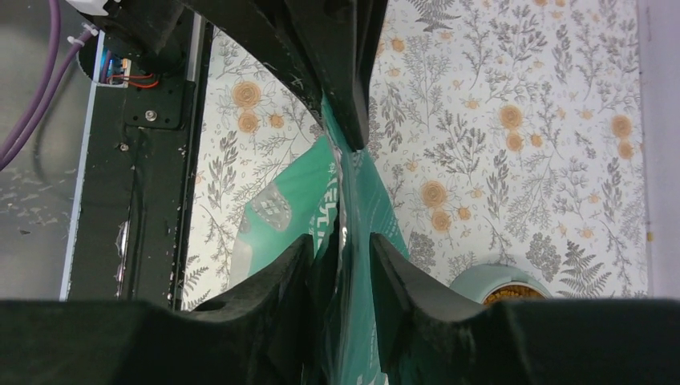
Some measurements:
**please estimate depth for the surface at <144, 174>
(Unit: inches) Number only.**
17.9

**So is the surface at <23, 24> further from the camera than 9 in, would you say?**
yes

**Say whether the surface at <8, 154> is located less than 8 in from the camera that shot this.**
no

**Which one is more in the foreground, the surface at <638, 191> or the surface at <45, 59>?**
surface at <45, 59>

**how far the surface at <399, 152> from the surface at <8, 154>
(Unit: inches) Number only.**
20.1

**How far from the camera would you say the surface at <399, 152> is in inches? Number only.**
20.1

